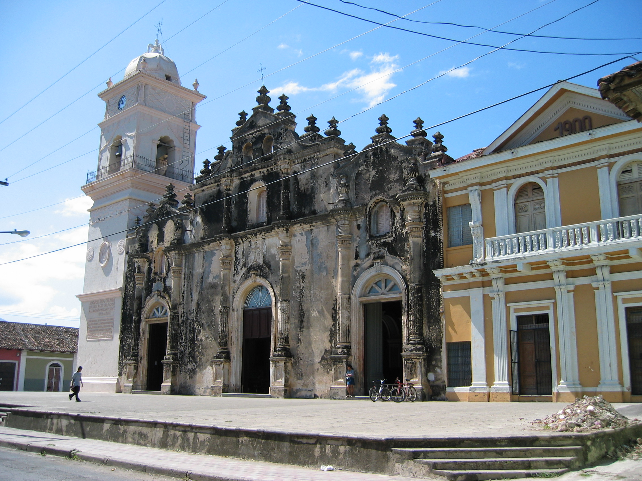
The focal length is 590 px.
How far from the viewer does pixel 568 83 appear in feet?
56.2

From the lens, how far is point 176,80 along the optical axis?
3562cm

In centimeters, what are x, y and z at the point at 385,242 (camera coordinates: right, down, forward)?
(223, 8, 2056)

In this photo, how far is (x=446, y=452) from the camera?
7402mm

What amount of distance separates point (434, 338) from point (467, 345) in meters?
1.16

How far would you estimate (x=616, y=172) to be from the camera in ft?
52.6

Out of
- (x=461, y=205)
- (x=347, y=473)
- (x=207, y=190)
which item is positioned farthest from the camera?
(x=207, y=190)

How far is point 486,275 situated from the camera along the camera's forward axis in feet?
58.2

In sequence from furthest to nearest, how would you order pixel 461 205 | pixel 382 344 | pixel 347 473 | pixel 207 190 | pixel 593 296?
pixel 207 190
pixel 382 344
pixel 461 205
pixel 593 296
pixel 347 473

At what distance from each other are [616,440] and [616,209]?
29.7 feet

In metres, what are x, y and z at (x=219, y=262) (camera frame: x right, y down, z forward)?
(-4.58, 0.97, 26.47)

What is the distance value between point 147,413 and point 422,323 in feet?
30.4

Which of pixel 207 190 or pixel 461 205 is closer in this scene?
pixel 461 205

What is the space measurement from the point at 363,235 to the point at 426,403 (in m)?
6.63

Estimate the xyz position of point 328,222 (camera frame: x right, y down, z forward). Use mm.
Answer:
(285, -673, 22438)

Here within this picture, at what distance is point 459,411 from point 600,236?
620 centimetres

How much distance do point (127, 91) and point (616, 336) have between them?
95.7ft

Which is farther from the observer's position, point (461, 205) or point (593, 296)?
point (461, 205)

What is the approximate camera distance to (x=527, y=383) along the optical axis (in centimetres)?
1680

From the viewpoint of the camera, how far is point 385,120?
21.9 metres

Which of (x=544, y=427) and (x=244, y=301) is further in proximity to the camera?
(x=244, y=301)

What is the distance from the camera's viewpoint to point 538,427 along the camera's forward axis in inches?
348

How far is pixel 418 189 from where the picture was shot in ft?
64.4
